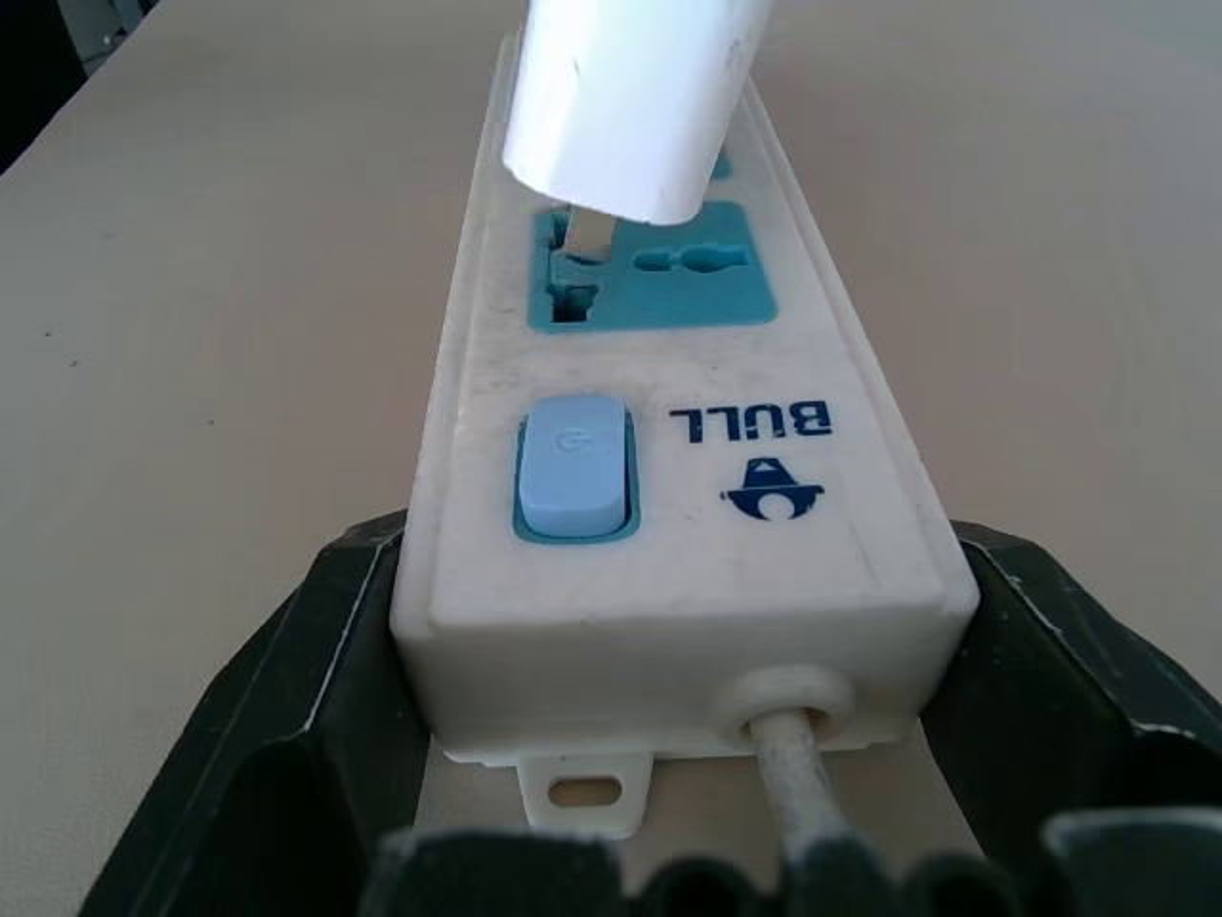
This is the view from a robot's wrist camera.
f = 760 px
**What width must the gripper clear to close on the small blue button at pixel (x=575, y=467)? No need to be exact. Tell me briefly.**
About 1 centimetre across.

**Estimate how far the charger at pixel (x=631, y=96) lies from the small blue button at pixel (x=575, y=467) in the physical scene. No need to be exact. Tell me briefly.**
Approximately 4 centimetres.

